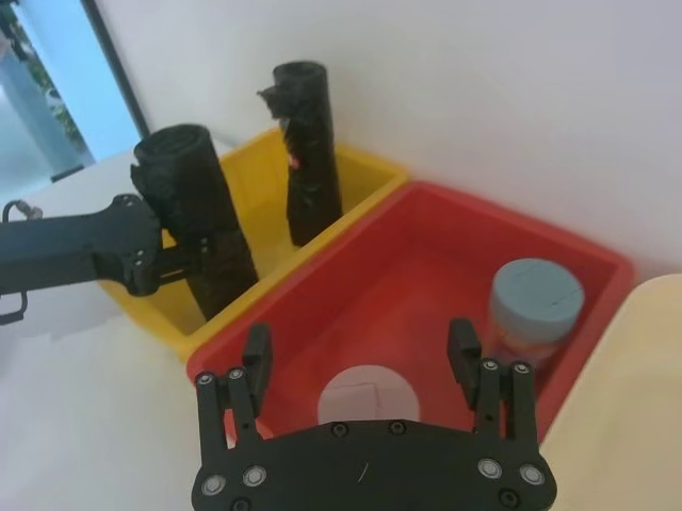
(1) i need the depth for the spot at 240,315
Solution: 26.9 centimetres.
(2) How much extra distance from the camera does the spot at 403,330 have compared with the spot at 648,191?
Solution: 6.6 centimetres.
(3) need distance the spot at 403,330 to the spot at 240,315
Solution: 13.0 centimetres.
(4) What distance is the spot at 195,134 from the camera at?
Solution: 25.8 centimetres.
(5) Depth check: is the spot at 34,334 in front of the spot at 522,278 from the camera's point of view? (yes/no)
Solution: No.
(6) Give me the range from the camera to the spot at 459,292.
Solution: 34.8 centimetres.
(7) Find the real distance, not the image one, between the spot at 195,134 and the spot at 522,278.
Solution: 21.7 centimetres.
